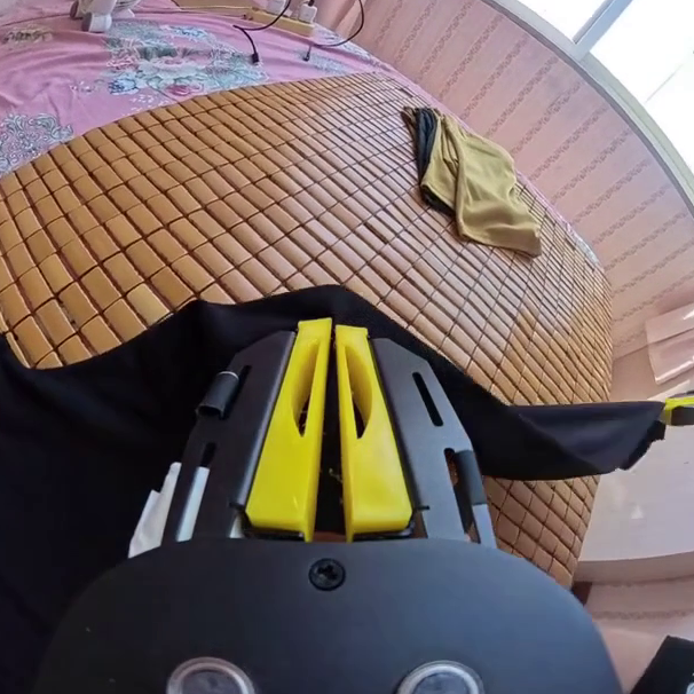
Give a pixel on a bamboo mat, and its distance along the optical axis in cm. 187,184, 28.6 centimetres
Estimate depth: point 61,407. Approx. 16.4 centimetres
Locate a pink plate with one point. Not found
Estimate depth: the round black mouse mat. Can't see any round black mouse mat
